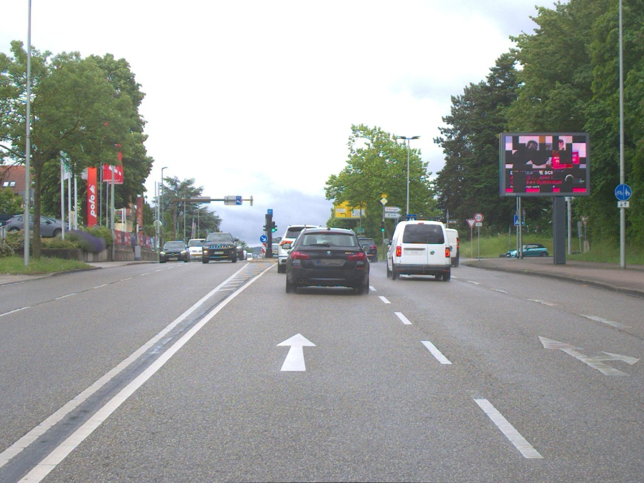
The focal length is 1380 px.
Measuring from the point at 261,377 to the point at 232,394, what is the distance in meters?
1.30

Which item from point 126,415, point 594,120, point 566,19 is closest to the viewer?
point 126,415

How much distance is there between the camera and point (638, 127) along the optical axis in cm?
5972

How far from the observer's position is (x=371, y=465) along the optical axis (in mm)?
8790

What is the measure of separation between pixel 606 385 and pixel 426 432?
146 inches

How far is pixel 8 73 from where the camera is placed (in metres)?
52.6

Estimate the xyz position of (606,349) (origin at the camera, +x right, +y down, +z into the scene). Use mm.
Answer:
(3546, 1342, 17177)

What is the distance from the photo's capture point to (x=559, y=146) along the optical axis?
60.4 meters

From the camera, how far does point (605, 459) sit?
9252 mm

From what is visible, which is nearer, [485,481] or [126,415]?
[485,481]

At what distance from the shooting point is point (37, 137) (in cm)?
5764

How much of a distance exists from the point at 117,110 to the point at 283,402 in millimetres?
42181

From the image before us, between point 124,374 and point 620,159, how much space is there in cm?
5571

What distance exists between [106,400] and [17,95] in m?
43.1

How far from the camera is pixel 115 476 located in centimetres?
841

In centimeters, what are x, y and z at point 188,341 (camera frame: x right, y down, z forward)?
(-172, 127, 1774)

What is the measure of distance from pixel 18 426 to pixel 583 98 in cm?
6059

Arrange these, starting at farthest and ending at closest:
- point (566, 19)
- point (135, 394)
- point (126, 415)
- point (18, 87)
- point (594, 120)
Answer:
point (594, 120), point (566, 19), point (18, 87), point (135, 394), point (126, 415)

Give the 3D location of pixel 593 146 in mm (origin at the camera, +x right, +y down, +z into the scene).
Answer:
(11900, -4157, 60463)

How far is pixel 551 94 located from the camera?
7004 centimetres

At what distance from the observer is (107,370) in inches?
558

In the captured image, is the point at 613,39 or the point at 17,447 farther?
the point at 613,39
